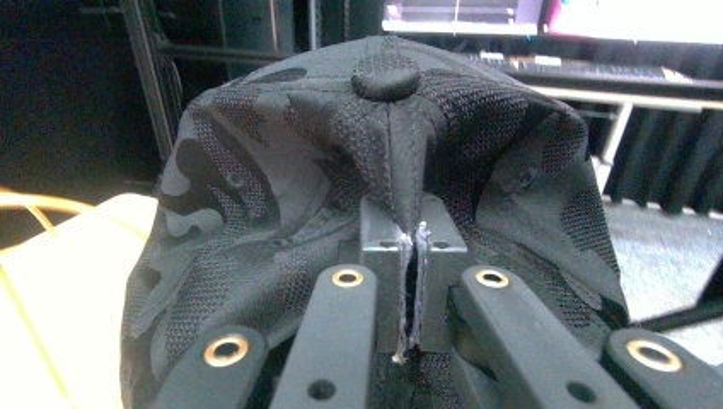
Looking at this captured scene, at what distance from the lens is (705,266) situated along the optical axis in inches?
61.01

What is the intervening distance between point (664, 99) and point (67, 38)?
1.867m

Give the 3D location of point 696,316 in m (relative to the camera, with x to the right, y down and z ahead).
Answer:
(0.965, 0.323, 1.060)

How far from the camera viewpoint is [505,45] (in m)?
1.428

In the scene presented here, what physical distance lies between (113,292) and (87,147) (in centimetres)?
118.9

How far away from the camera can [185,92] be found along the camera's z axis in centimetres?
150.7

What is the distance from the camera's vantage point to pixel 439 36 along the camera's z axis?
147.3 cm

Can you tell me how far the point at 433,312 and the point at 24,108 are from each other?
5.228 ft

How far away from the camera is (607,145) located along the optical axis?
148.3 cm

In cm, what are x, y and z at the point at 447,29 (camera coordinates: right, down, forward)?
(33.6, -67.6, 143.1)

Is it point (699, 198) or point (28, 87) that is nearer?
point (28, 87)

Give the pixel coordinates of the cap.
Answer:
(375, 171)

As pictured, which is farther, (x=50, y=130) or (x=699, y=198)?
(x=699, y=198)

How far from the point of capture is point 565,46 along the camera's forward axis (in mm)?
1381

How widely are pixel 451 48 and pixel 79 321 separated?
1.474 metres

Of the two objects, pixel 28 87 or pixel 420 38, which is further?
pixel 420 38

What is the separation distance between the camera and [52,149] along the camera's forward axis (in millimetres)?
1283

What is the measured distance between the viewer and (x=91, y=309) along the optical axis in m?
0.463
